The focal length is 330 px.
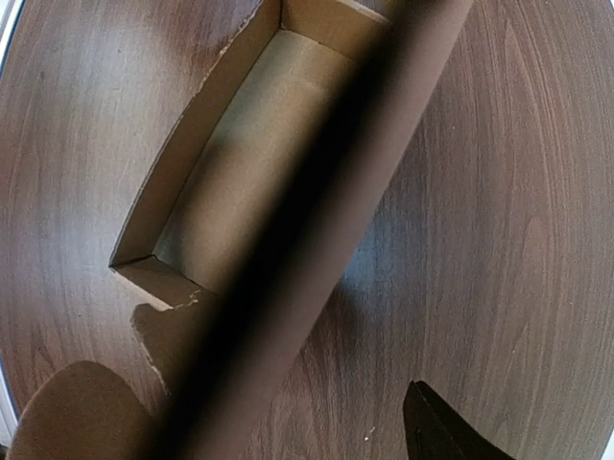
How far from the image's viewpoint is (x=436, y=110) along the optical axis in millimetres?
220

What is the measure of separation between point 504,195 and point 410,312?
0.120 metres

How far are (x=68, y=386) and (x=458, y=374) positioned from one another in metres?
0.291

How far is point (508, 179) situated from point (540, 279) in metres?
0.090

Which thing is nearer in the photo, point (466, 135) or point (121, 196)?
point (121, 196)

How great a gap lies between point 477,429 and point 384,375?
0.114 metres

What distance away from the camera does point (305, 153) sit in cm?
19.6

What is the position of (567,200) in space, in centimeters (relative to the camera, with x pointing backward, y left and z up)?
(-23.7, -23.8, 2.5)

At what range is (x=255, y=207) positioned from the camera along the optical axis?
0.629ft

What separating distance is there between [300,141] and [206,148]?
5.8cm

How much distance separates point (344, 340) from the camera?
0.662 ft

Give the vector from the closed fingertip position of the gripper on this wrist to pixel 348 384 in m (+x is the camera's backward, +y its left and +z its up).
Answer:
(-0.109, -0.023, -0.051)

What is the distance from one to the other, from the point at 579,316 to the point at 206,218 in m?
0.342

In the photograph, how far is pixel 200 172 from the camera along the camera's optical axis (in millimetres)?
188

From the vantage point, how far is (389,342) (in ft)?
0.677

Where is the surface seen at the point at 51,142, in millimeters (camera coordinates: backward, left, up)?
(-173, 184, 61)

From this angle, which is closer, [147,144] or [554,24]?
[147,144]

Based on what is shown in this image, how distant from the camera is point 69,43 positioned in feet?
0.558

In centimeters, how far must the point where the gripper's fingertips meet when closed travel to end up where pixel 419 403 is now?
3.2

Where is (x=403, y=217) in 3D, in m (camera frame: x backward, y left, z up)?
(-0.212, -0.061, 0.007)

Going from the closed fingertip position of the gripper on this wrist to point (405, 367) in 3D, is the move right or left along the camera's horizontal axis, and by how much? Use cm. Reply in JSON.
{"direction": "right", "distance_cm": 6.4}

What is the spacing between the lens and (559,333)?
0.230m

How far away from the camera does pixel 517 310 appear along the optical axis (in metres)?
0.223

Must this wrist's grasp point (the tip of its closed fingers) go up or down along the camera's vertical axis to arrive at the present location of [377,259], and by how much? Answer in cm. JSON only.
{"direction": "up", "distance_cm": 3.4}

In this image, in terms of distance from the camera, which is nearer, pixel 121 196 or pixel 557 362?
pixel 121 196
